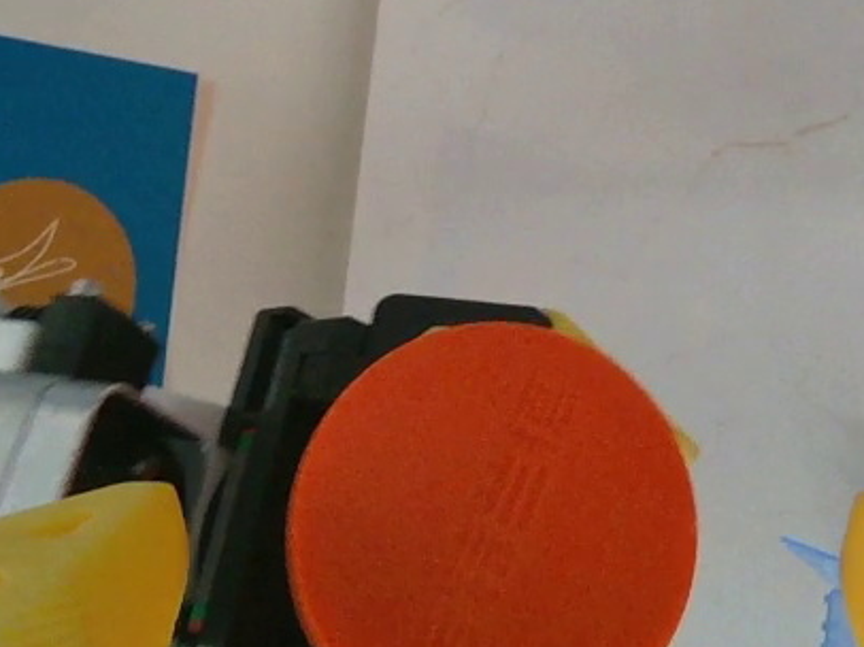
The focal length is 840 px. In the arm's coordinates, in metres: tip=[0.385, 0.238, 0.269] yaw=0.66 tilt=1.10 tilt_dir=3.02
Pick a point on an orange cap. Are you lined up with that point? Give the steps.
Orange cap: at (494, 503)
Where the gripper would land if it went straight down: (544, 523)
Error right in the image ≈ -0.005 m
Error up in the image ≈ 0.001 m
Image right, in the arm's axes = (cos(yaw), sin(yaw)) = (cos(0.66), sin(0.66)) = (0.790, 0.613)
Image up, in the arm's axes = (-sin(yaw), cos(yaw)) = (-0.613, 0.790)
Move = error right × image right + error up × image up = -0.005 × (0.790, 0.613) + 0.001 × (-0.613, 0.790) = (-0.005, -0.002) m
New position = tip + move = (0.385, 0.238) + (-0.005, -0.002) = (0.380, 0.236) m
Length of the move = √((-0.005)² + (-0.002)²) = 0.005 m
Lined up (within 0.02 m)? 0.005 < 0.02, so yes
